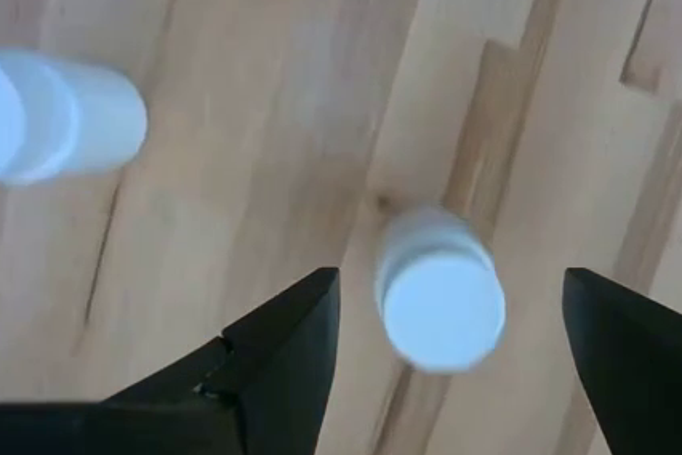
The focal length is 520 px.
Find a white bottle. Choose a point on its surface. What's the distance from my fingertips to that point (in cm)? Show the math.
Where the fingertips would meet: at (466, 297), depth ~ 10.9 cm
White bottle: at (21, 116), depth ~ 13.3 cm
Forward = object depth - fingertip depth = 13.3 - 10.9 = 2.4 cm
Right of the fingertips ~ -11.3 cm
Down from the fingertips ~ -4.2 cm
Distance = sqrt(forward**2 + right**2 + down**2) = sqrt(2.4**2 + (-11.3)**2 + (-4.2)**2) = 12.3 cm
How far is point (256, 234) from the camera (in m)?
0.212
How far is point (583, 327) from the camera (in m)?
0.098
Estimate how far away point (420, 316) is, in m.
0.147
